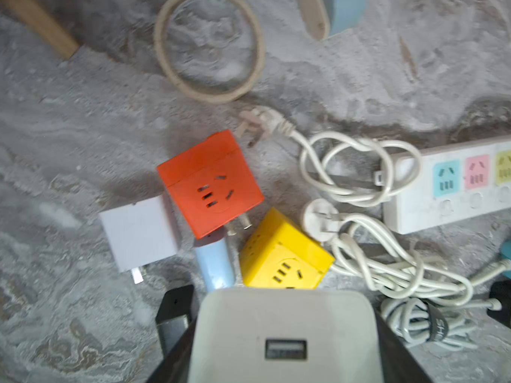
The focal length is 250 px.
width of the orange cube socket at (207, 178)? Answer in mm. around 57 millimeters
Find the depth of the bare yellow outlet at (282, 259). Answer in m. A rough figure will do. around 0.21 meters
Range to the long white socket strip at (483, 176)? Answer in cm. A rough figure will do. around 28 centimeters
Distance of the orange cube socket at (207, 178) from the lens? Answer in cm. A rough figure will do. around 19 centimeters
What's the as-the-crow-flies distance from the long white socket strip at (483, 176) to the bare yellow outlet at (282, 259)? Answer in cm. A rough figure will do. around 25 centimeters
